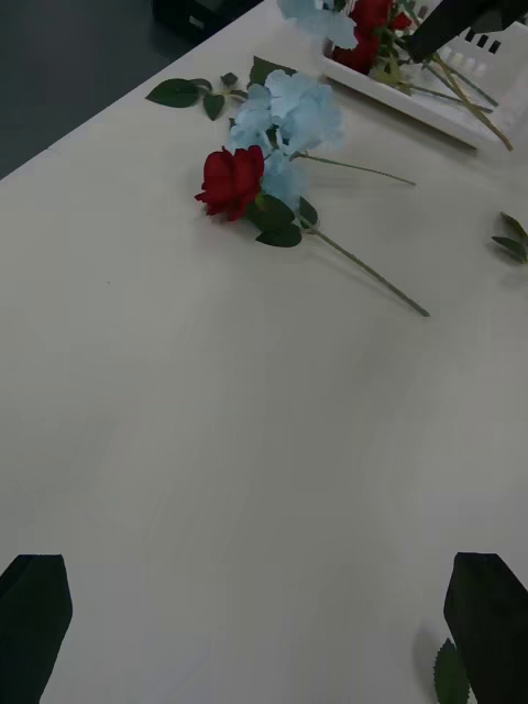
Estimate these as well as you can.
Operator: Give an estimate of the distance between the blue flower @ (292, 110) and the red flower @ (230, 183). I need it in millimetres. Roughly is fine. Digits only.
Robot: 122
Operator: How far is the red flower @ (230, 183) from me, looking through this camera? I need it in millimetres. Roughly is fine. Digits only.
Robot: 467
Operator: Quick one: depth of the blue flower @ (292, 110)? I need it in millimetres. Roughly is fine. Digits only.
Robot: 495
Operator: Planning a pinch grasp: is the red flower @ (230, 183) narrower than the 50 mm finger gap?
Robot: No.
